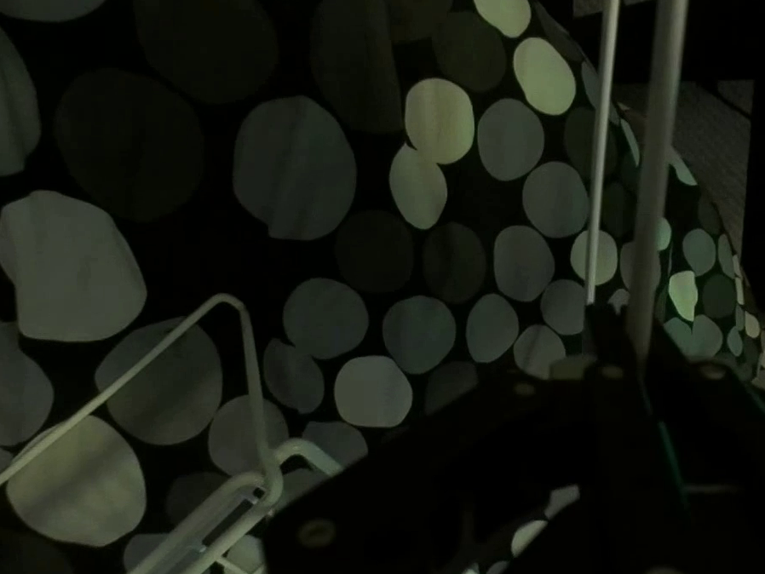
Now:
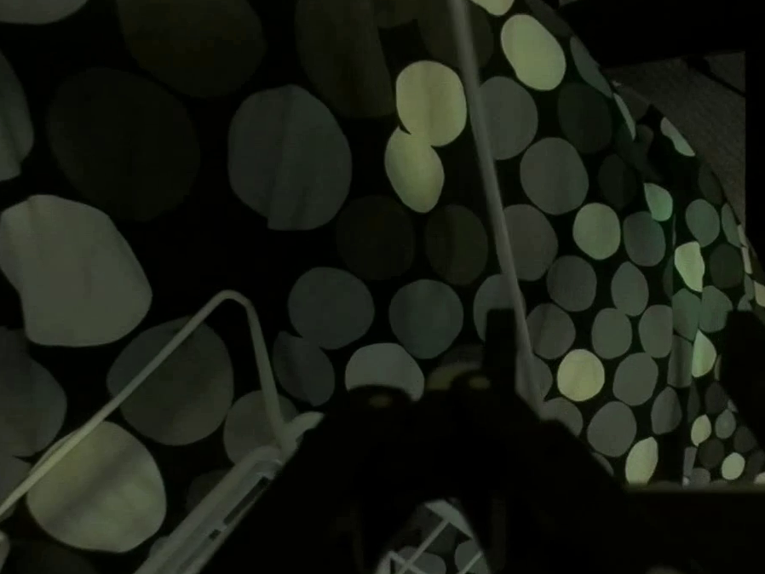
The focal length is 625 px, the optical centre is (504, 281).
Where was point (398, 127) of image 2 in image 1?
[405, 143]
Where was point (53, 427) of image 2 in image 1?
[38, 419]
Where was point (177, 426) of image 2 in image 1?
[162, 426]
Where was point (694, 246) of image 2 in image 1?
[689, 275]
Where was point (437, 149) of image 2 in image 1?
[442, 167]
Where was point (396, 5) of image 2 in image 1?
[411, 21]
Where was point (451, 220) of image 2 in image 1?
[451, 239]
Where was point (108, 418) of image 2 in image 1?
[94, 413]
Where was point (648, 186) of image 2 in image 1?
[648, 215]
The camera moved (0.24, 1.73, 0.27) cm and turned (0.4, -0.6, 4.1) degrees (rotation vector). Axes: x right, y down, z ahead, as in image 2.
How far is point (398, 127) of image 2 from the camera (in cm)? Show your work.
In image 1: (405, 143)
Lens distortion: small
With the camera's turn undone = (405, 143) rotated by (-0.4, 0.6, -4.1) degrees = (402, 155)
Parallax in y = 155 - 127 = 28 px
Pixels from centre = 155 - 281 = -126 px
Depth = (focal length × move down - pixels from centre × move ahead) / parallax = (625 × 1.73 - (-126) × 0.27) / 28 = (1081.25 - (-34.02)) / 28 = 1115.27 / 28 = 39.8 cm
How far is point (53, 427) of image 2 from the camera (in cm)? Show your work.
In image 1: (38, 419)
Lens distortion: small
With the camera's turn undone = (38, 419) rotated by (-0.4, 0.6, -4.1) degrees = (58, 455)
Parallax in y = 455 - 427 = 28 px
Pixels from centre = 455 - 281 = 174 px
Depth = (focal length × move down - pixels from centre × move ahead) / parallax = (625 × 1.73 - 174 × 0.27) / 28 = (1081.25 - 46.98) / 28 = 1034.27 / 28 = 36.9 cm
